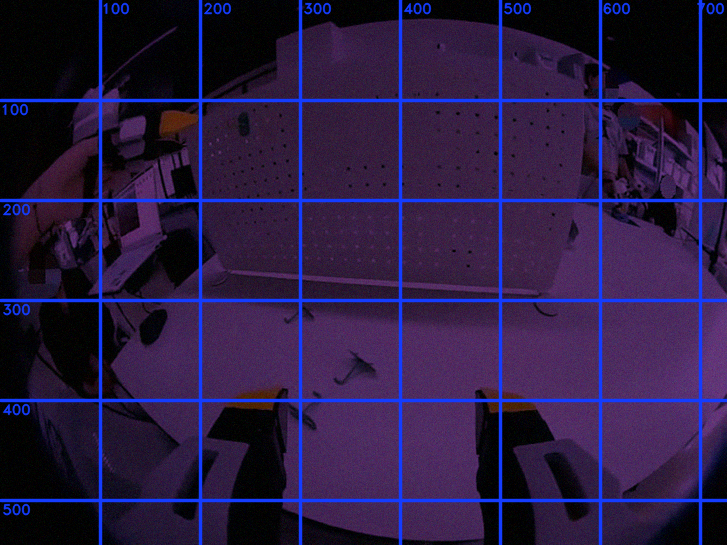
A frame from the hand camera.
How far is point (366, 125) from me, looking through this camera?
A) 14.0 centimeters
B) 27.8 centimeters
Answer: B
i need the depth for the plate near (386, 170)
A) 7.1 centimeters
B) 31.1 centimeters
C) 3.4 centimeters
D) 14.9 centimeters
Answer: B
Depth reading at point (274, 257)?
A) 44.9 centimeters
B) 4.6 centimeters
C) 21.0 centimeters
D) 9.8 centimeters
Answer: A
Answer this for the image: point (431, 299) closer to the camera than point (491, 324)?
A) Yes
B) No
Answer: B
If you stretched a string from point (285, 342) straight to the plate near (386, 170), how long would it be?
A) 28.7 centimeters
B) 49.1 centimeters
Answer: A
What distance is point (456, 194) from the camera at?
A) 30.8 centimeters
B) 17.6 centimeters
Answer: A
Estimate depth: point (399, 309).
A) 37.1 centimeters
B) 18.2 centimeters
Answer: A
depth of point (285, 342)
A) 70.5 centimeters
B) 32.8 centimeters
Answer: B
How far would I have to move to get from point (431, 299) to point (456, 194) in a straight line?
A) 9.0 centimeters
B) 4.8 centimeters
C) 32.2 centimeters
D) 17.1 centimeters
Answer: D
